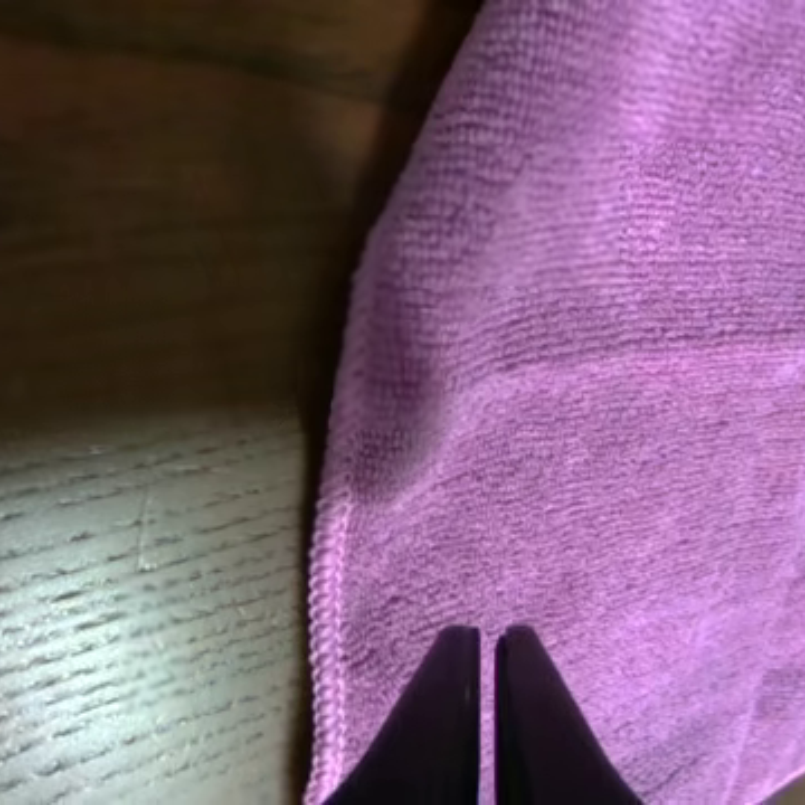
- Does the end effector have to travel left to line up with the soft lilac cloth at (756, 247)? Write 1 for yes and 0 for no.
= 0
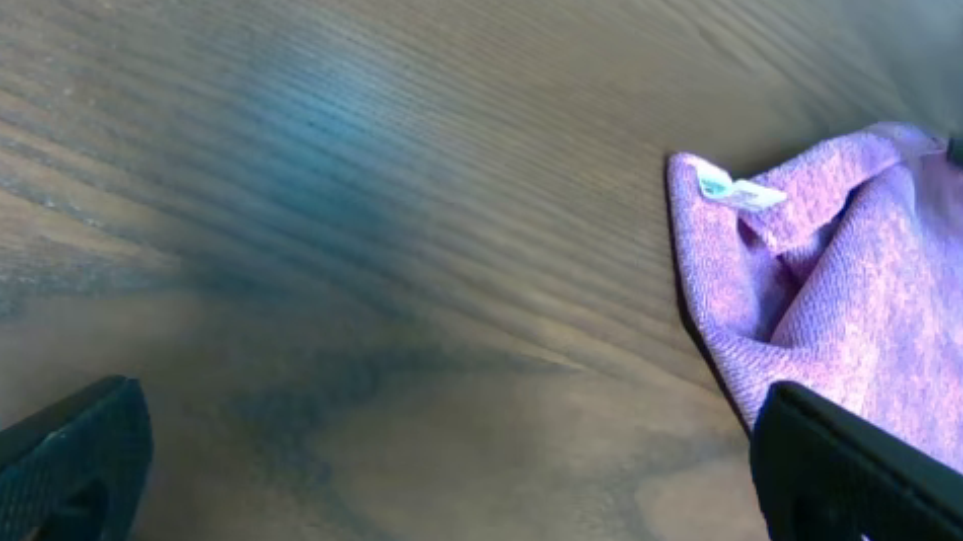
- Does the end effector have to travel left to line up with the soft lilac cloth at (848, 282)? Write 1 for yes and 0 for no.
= 0
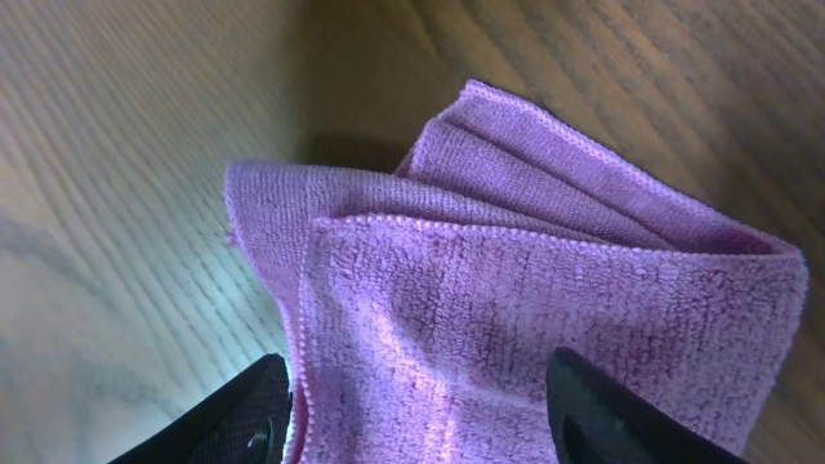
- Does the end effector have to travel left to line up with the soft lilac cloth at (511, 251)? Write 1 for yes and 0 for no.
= 0
